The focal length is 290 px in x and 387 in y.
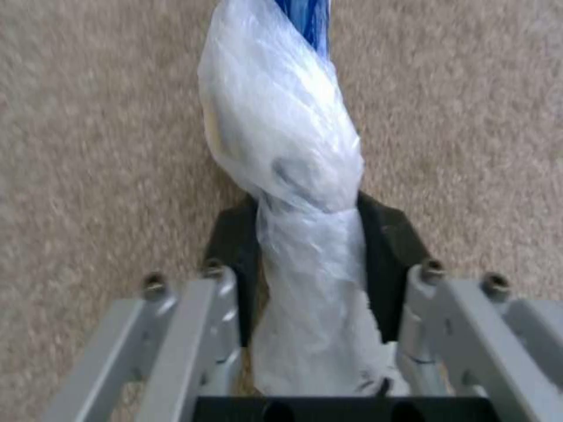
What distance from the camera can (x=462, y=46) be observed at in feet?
0.53

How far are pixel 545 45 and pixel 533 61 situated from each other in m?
0.01

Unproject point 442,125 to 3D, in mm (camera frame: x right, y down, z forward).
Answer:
(87, -35, 155)

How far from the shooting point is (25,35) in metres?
0.11

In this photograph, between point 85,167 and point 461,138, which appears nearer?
point 85,167

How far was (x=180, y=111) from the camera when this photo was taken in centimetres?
12.4

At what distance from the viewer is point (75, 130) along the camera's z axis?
114 mm

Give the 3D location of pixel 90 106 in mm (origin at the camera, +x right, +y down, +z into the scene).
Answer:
(-79, -32, 116)

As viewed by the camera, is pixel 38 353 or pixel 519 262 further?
pixel 519 262

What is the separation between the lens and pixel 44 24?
0.372ft

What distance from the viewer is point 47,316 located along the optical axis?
0.361ft

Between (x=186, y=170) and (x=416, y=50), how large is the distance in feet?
0.42

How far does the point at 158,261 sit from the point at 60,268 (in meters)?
0.04

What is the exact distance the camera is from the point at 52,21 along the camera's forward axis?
114mm

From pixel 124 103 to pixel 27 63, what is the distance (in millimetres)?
36

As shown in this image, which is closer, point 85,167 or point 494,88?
point 85,167

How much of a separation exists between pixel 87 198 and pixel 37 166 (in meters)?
0.02

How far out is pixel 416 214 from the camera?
149 millimetres

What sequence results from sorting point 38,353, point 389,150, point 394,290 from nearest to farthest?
point 394,290
point 38,353
point 389,150

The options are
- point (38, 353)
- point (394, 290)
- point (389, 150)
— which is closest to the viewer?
point (394, 290)

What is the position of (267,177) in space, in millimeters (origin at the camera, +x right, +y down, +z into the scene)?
(-5, -8, 97)

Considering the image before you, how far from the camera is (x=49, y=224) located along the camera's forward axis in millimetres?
111

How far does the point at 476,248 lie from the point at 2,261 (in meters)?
0.22
